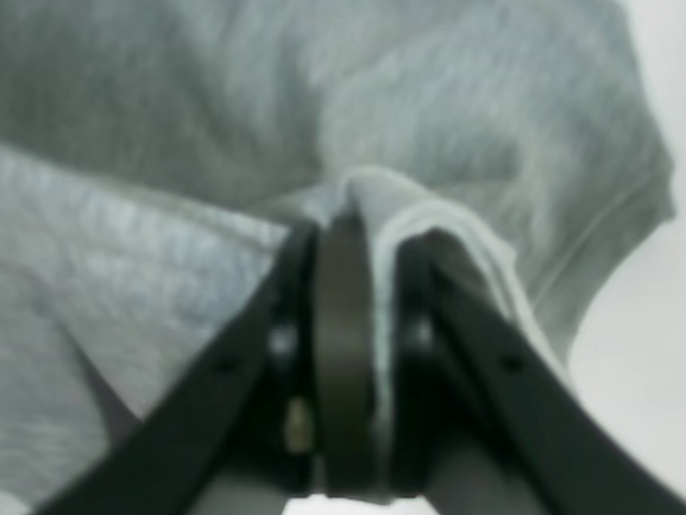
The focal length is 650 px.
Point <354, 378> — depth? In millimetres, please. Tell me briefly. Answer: Point <354, 378> has a depth from the camera of 91 mm.
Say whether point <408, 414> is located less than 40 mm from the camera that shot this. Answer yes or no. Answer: No.
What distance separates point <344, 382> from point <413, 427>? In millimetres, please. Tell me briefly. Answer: The segment joining point <344, 382> and point <413, 427> has a length of 14 mm.
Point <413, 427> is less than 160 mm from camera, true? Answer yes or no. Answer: Yes.
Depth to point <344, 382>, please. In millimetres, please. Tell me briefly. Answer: The distance between the lens and point <344, 382> is 91 mm.
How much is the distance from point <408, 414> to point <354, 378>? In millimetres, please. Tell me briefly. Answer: The direct distance between point <408, 414> and point <354, 378> works out to 11 mm.
